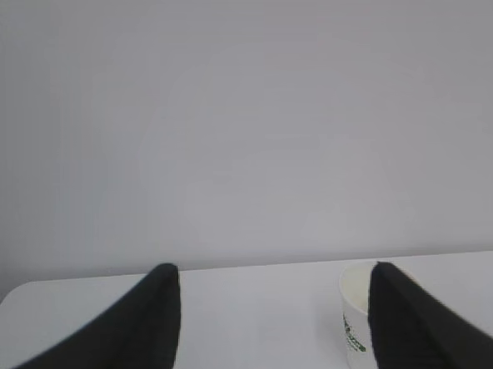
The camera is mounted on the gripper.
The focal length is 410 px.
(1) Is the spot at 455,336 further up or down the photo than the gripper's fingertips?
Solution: down
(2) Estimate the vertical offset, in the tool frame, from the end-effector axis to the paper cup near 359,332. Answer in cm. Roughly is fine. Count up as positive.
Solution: -22
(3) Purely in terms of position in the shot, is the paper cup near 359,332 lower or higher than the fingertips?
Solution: lower
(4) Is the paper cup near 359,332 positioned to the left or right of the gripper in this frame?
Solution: right
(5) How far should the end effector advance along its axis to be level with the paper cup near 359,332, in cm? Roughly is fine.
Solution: 24
